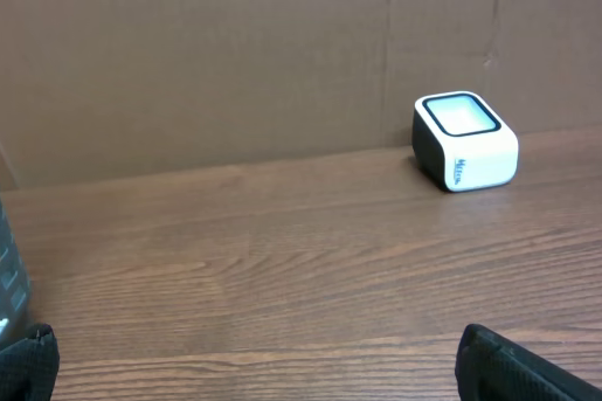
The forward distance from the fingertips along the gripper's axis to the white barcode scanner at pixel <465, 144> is 359 millimeters.
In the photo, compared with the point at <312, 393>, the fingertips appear higher.
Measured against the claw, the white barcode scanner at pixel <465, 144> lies right.
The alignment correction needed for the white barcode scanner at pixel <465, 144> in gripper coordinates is 251 millimeters right and 51 millimeters down.
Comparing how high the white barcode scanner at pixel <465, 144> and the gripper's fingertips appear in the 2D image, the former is higher.
